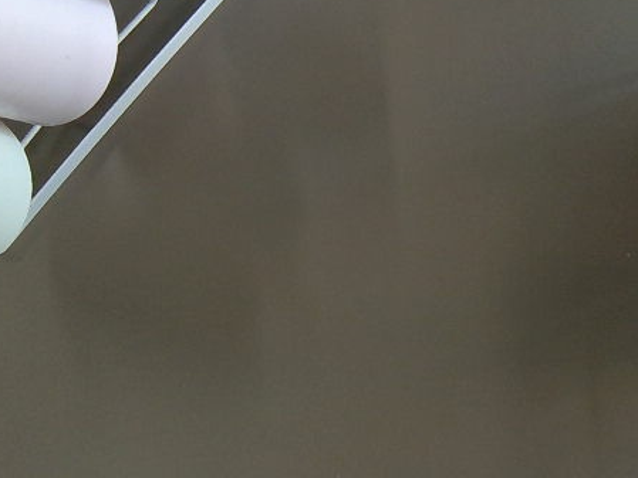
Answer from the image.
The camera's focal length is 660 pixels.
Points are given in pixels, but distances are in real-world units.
How far is the point at (529, 412) located from the point at (168, 341)?
=> 20.8 centimetres
Tell me how far into the scene the point at (49, 475) sits, measured from the camera.
=> 38.2 centimetres
In this picture, how far from the camera is the point at (128, 247)?
=> 38.6 centimetres
what depth is the point at (607, 368) at
=> 36.8 centimetres
